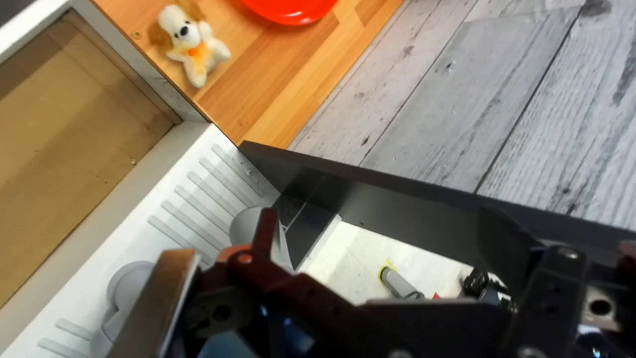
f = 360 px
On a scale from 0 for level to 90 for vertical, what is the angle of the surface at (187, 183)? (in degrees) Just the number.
0
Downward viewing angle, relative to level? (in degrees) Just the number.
52
